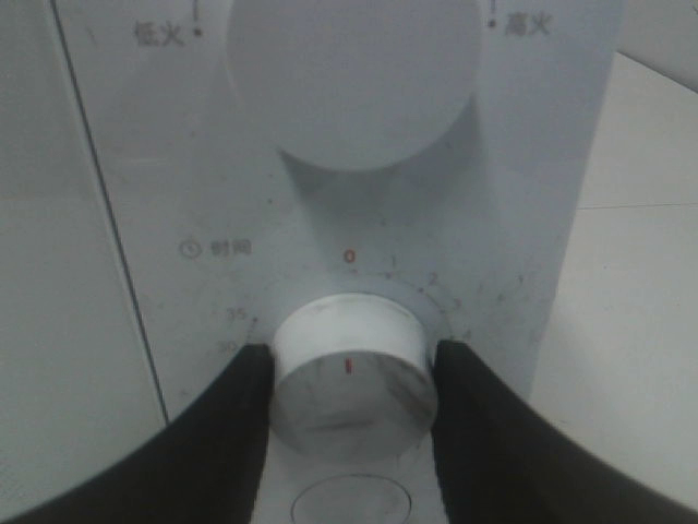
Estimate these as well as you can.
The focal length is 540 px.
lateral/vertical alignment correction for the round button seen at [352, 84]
Right: 0.0 centimeters; up: 6.5 centimeters.
